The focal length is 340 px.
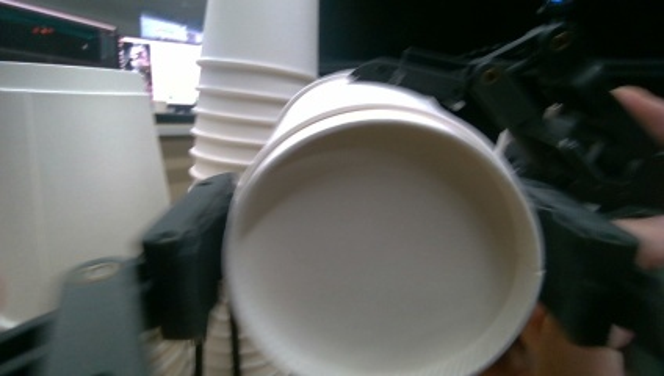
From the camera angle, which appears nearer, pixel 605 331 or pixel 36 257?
pixel 605 331

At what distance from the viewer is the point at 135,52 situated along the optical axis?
70.55 inches

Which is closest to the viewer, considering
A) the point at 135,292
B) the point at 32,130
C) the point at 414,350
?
the point at 135,292

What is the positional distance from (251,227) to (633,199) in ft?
0.40

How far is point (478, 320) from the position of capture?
0.278 feet

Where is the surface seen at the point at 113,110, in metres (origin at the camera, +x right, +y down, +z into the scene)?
(-0.095, -0.034, 0.147)

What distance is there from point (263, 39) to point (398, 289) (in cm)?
17.7

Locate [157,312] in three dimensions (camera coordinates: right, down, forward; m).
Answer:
(-0.037, 0.027, 0.072)

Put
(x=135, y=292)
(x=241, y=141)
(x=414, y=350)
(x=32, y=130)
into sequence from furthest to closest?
1. (x=241, y=141)
2. (x=32, y=130)
3. (x=414, y=350)
4. (x=135, y=292)

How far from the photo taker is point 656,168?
0.352 ft

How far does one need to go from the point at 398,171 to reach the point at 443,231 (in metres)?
0.02

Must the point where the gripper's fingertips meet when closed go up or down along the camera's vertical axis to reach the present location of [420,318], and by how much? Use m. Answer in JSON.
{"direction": "down", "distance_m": 0.026}

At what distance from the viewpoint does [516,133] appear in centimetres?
11.3

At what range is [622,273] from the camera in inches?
2.63

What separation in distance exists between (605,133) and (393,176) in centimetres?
7.7

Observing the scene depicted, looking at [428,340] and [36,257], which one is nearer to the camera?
[428,340]

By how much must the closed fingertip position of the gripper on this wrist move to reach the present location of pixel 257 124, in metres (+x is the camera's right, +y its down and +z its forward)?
(-0.056, -0.047, 0.101)

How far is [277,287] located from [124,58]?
83.32 inches

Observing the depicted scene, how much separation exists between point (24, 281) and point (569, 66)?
0.715ft

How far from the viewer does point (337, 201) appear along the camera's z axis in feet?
0.27

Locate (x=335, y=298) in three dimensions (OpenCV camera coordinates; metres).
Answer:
(0.001, 0.028, 0.086)

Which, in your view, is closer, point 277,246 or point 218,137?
point 277,246

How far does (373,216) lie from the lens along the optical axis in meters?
0.08

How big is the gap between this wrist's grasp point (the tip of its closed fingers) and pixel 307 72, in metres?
0.14

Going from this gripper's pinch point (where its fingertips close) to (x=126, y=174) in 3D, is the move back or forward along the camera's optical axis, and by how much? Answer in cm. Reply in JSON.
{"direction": "forward", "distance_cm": 4.0}

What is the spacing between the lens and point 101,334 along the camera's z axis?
5.4 cm

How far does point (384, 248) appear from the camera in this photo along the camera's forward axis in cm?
8.5
